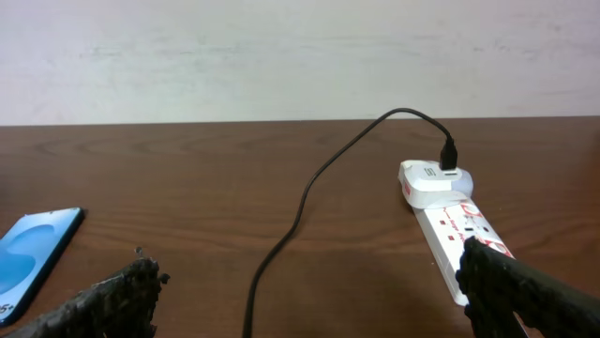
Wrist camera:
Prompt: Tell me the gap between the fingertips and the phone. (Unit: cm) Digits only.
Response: 37.9

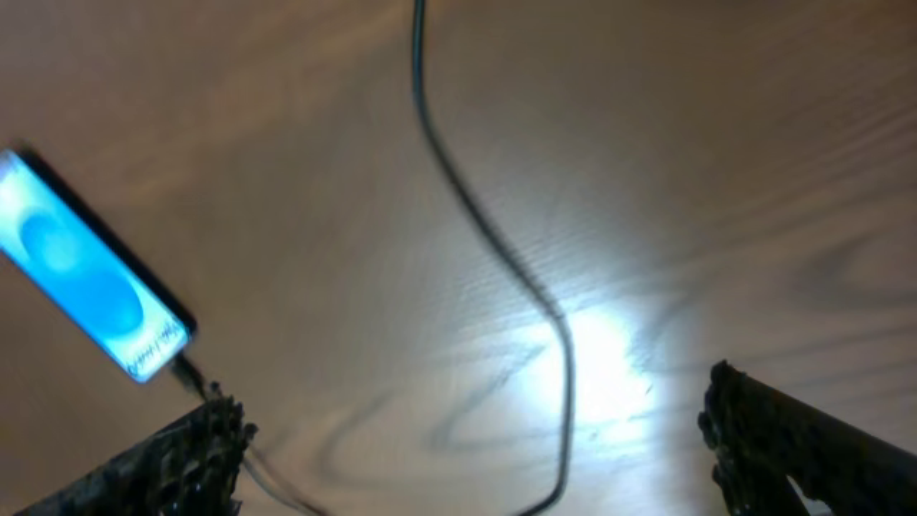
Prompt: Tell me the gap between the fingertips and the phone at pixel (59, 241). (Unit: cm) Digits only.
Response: 34.1

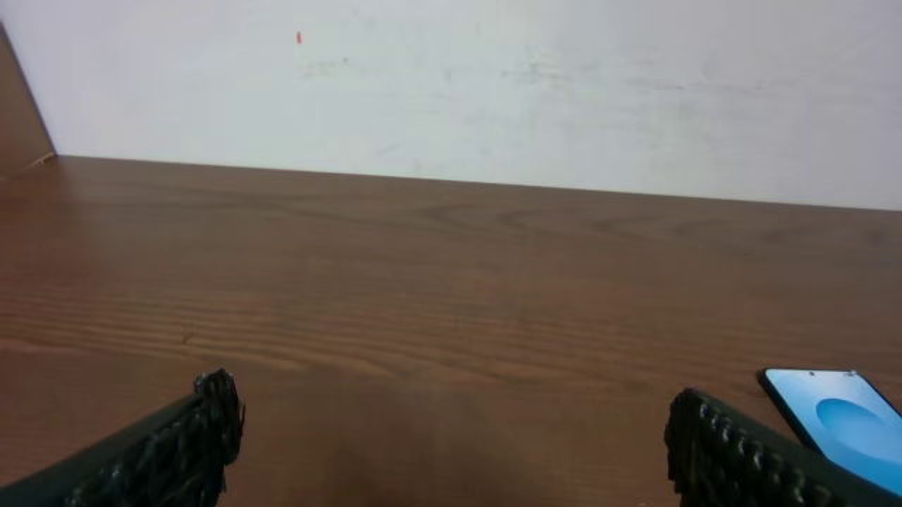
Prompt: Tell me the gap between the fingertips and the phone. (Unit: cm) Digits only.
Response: 33.6

